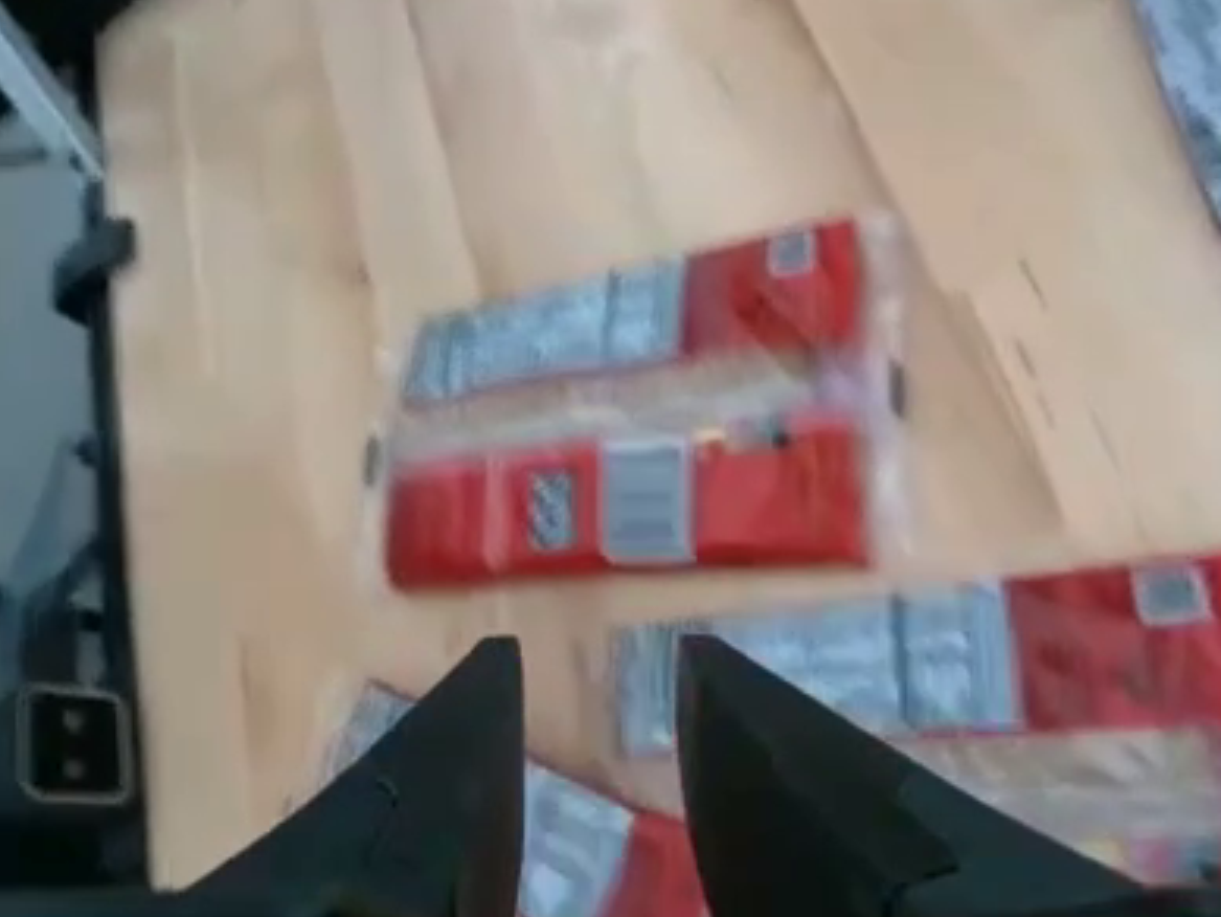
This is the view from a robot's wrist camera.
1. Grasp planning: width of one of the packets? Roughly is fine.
roughly 10 centimeters
